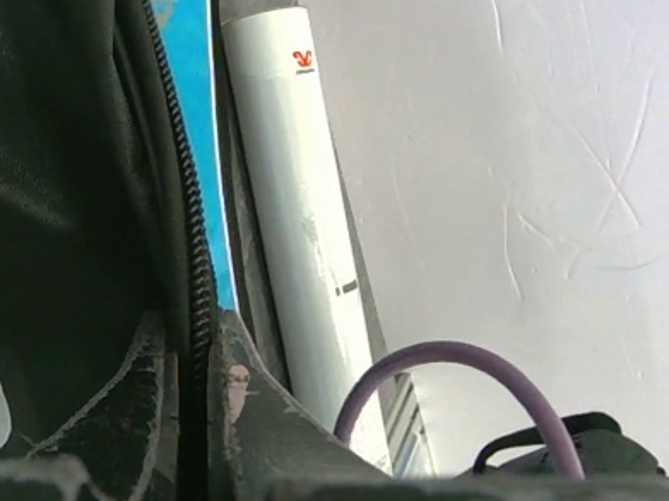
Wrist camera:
depth of pixel (218, 58)
[A] 52 cm
[B] 111 cm
[C] 24 cm
[D] 237 cm
A
depth of pixel (368, 81)
[A] 120 cm
[B] 74 cm
[C] 46 cm
B
depth of pixel (260, 411)
[A] 14 cm
[B] 9 cm
B
depth of pixel (290, 310)
[A] 14 cm
[B] 56 cm
[C] 7 cm
[D] 28 cm
B
depth of pixel (365, 436)
[A] 244 cm
[B] 119 cm
[C] 58 cm
C
depth of pixel (649, 438)
[A] 162 cm
[B] 660 cm
[C] 327 cm
[D] 80 cm
D
Depth of pixel (471, 226) from the viewer?
[A] 587 cm
[B] 299 cm
[C] 77 cm
[D] 152 cm
C
What's the as-the-crow-flies distance from pixel (471, 226) to pixel (368, 81)?
[A] 11 cm
[B] 18 cm
[C] 28 cm
[D] 7 cm
B
